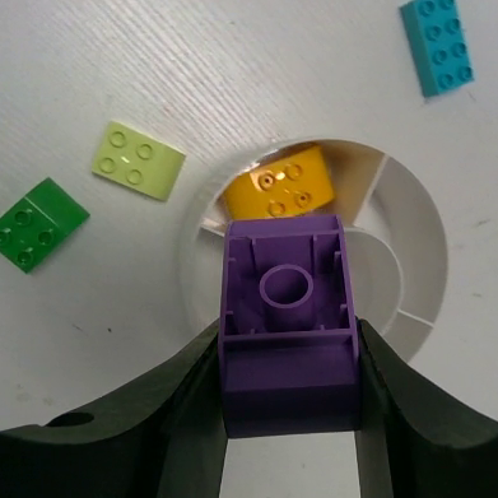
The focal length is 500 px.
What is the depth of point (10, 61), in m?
0.278
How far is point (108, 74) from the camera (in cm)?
29.5
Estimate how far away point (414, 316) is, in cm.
29.7
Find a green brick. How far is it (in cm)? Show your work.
Position in the image: (33, 227)
Edge pixels: (5, 255), (67, 195)
Size in the image = sqrt((67 - 5)^2 + (255 - 195)^2) = 86 px
Real size: about 4.8 cm
Depth = focal length * real size / size in the image = 500 * 4.8 / 86 = 27.9 cm
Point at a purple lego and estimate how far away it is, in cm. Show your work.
Position in the image: (288, 335)
Edge pixels: (219, 330), (355, 321)
Size in the image = sqrt((355 - 219)^2 + (330 - 321)^2) = 136 px
Real size: about 3.3 cm
Depth = focal length * real size / size in the image = 500 * 3.3 / 136 = 12.1 cm
